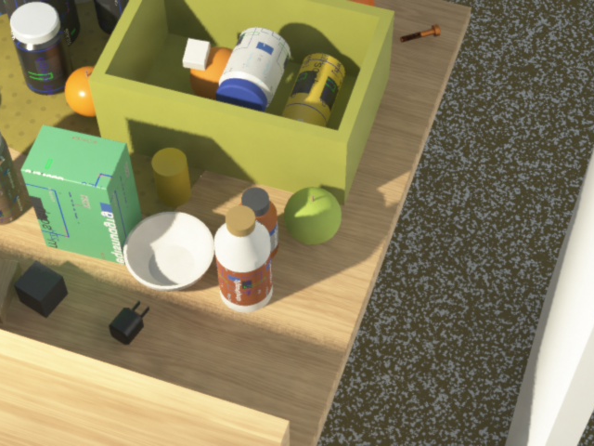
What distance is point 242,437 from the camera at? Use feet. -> 3.3 ft
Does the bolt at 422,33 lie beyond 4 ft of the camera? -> yes
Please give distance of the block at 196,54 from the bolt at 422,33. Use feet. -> 1.0 ft
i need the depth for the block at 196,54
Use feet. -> 4.7 ft
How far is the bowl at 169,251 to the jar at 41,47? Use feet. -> 0.9 ft
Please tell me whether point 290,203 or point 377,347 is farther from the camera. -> point 377,347
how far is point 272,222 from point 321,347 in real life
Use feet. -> 0.5 ft
